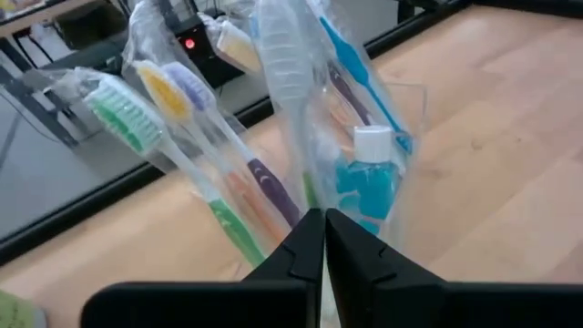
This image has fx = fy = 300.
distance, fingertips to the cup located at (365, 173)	3 in.
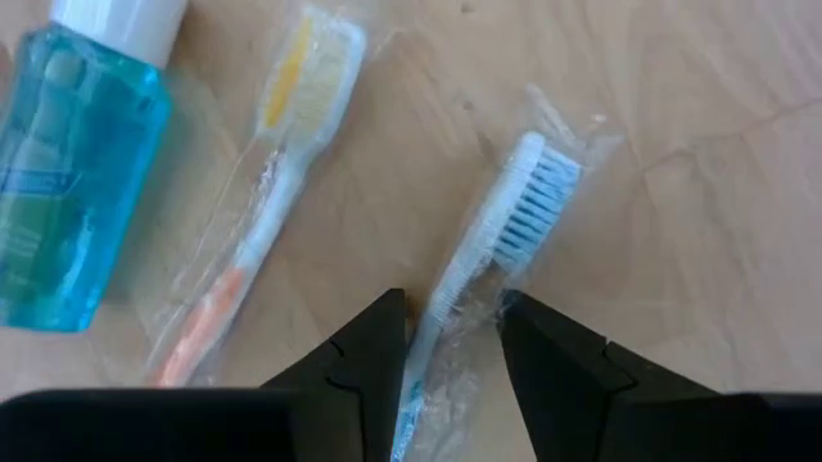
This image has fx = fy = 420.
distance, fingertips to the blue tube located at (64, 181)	4 in.
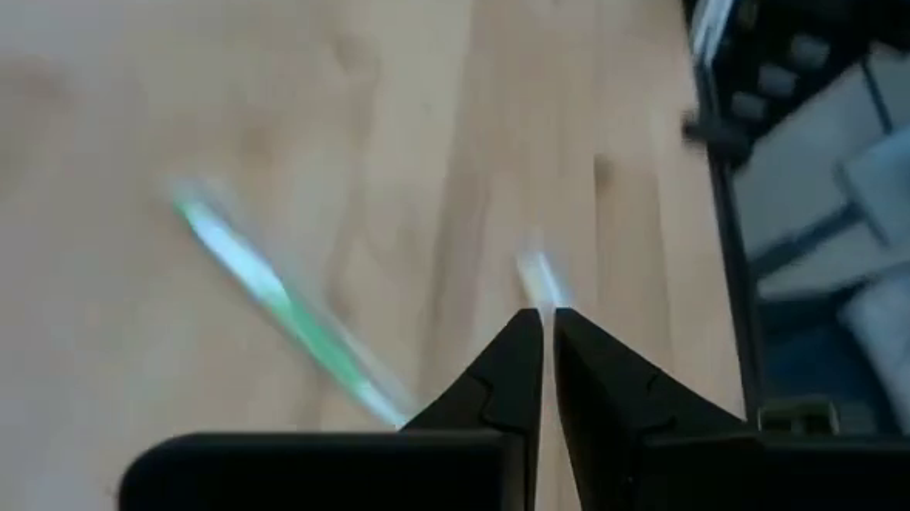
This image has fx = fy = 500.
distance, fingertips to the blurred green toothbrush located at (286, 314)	6 in.
